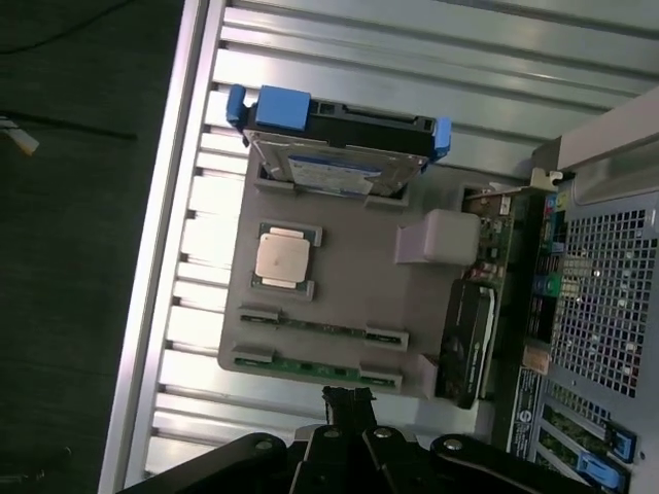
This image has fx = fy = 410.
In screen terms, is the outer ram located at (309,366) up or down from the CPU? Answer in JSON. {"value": "down"}
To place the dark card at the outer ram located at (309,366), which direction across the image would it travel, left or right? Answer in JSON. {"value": "left"}
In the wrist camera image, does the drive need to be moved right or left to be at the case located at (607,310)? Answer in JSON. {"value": "right"}
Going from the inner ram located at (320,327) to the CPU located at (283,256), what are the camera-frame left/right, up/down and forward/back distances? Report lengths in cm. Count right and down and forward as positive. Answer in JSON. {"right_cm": -3.1, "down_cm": -6.2, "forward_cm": -0.8}
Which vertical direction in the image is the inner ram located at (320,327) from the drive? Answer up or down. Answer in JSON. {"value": "down"}
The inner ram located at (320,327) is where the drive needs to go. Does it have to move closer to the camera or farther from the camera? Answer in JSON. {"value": "farther"}
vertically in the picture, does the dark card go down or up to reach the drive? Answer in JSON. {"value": "up"}
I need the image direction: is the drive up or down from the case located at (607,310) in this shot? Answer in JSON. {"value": "up"}
